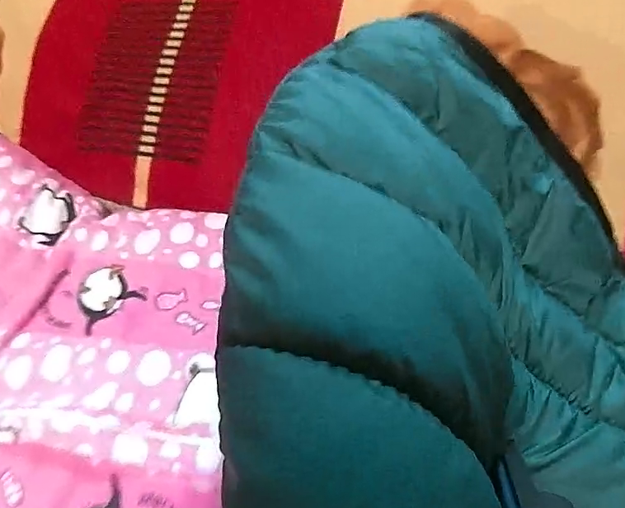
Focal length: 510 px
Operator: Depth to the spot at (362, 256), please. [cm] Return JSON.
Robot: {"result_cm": 8.3}
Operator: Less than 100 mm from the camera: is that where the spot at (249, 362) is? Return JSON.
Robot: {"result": true}
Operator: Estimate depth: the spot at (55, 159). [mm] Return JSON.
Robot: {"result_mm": 395}
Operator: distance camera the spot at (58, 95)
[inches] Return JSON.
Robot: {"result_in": 15.4}
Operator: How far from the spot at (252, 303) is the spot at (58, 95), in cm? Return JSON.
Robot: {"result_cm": 40.7}
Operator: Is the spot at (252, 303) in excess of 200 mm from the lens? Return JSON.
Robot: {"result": false}
